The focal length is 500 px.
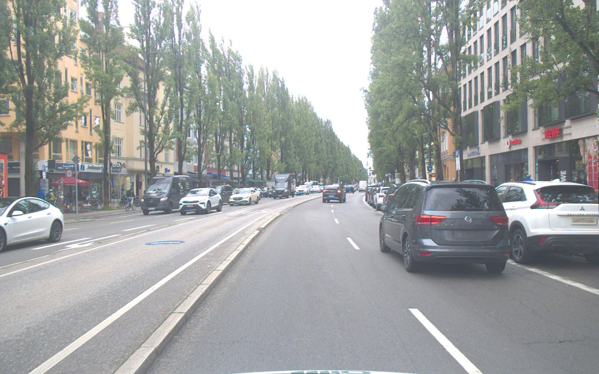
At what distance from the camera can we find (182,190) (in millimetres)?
37657

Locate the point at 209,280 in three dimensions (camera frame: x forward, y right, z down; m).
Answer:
(7.73, -1.46, 1.42)

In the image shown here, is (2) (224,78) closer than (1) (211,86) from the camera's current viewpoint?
No

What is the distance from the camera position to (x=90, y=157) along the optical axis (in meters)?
50.7

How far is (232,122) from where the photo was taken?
71.9m

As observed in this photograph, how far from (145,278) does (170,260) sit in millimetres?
2021

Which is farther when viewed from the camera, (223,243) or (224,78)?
(224,78)

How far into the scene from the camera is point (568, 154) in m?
33.0

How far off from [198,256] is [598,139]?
43.4 ft

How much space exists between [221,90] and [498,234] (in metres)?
68.6

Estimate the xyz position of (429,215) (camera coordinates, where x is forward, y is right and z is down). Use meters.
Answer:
(8.35, 2.08, 0.50)

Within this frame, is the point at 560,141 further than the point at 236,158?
No

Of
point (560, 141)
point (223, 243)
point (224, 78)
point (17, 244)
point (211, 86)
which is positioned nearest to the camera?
point (223, 243)

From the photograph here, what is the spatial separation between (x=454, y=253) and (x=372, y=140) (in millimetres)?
67729

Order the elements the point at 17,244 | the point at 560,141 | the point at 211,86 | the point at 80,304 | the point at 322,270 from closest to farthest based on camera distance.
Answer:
1. the point at 80,304
2. the point at 322,270
3. the point at 17,244
4. the point at 560,141
5. the point at 211,86

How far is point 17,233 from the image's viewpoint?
45.2 ft

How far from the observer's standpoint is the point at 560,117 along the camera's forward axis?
107 feet

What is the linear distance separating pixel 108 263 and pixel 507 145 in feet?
129

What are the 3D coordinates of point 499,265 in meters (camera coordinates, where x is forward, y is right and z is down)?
(8.61, 3.33, 1.33)

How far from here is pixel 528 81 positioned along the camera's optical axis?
1884cm

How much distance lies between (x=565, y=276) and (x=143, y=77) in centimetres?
6092

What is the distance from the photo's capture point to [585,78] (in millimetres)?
16392

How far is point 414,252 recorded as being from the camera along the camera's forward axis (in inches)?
347
